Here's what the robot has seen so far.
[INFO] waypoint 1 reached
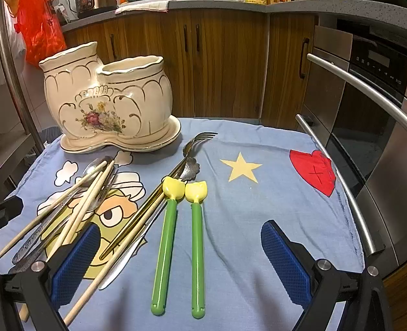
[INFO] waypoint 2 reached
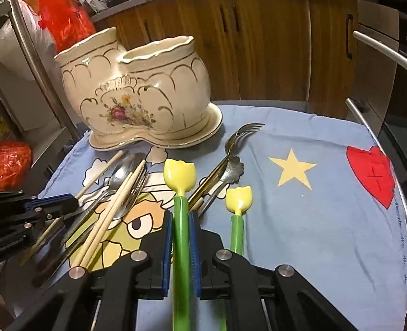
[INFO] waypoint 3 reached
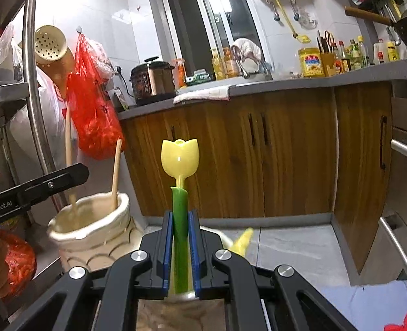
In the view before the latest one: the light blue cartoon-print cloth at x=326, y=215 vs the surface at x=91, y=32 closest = the light blue cartoon-print cloth at x=326, y=215
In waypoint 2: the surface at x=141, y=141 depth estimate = 25.2 centimeters
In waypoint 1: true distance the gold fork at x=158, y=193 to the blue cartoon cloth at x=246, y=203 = 9.2 centimeters
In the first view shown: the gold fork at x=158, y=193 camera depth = 20.4 centimeters
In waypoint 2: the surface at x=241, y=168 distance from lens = 19.2 centimeters
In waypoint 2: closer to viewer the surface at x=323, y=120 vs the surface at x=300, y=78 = the surface at x=323, y=120
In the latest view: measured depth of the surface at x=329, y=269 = 68.3 centimeters
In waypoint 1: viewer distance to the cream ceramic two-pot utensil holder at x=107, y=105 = 20.0 centimeters
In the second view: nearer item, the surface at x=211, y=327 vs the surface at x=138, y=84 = the surface at x=211, y=327
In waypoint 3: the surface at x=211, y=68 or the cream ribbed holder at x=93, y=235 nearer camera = the cream ribbed holder at x=93, y=235
